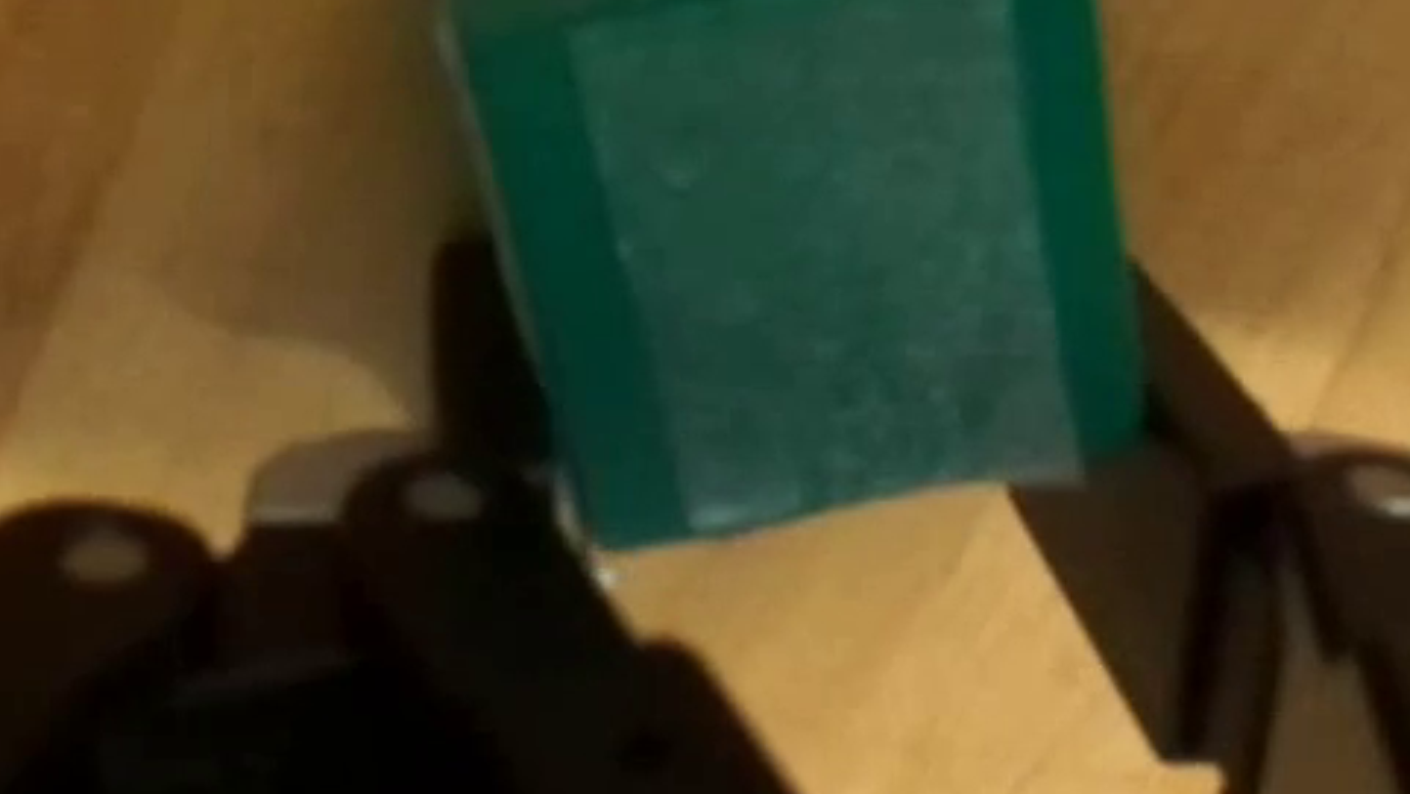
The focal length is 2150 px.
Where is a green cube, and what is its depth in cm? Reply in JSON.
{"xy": [828, 191], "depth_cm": 13.2}
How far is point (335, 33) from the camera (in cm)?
15.9
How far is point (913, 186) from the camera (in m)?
0.132
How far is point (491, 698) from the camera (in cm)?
9.7
